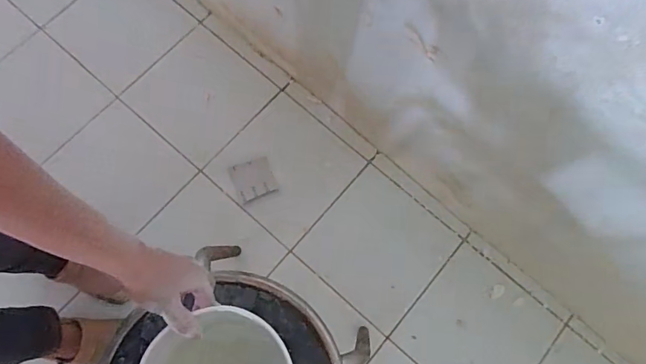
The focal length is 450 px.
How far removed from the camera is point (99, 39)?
1319mm

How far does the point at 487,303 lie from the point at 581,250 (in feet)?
0.96

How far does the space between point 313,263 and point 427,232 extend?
0.30 m

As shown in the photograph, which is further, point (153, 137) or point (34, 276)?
point (153, 137)

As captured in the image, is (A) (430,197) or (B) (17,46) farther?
(B) (17,46)

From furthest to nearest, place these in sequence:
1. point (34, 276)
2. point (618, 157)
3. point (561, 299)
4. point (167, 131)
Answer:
point (167, 131) → point (561, 299) → point (34, 276) → point (618, 157)

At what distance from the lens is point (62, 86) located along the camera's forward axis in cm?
124.9

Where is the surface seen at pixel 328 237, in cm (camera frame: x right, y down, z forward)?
(1.4, 14.1, 114.5)

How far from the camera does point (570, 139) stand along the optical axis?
2.185 feet

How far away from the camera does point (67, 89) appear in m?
1.24

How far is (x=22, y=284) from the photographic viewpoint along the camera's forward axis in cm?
92.4

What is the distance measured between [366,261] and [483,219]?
300mm

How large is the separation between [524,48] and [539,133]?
17.2 centimetres

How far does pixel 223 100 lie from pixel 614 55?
960mm

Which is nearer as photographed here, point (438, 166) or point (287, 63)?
point (438, 166)

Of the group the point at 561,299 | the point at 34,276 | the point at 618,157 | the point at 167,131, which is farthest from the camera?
the point at 167,131

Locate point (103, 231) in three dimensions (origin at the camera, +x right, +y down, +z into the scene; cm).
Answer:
(-19.7, 4.5, 40.8)

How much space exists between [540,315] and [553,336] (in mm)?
54

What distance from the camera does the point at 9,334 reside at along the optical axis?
0.86m

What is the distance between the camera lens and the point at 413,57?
79.4 centimetres

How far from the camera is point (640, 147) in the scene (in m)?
0.59

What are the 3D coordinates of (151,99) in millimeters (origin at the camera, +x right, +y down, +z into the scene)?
(-476, -228, 1261)

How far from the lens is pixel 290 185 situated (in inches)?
45.85
